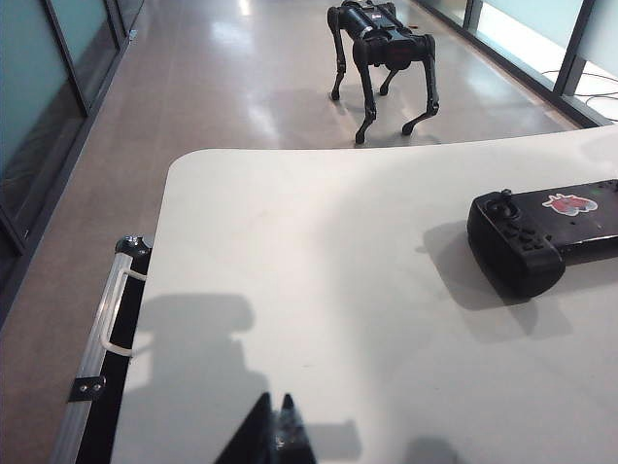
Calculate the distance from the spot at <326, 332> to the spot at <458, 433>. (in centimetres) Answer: 11.5 centimetres
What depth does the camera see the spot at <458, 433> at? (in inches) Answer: 11.2 inches
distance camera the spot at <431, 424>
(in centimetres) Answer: 29.0 centimetres
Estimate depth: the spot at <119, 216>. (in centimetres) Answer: 157.2 centimetres
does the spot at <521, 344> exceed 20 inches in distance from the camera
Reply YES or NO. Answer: NO
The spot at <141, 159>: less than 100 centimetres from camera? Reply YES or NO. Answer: NO
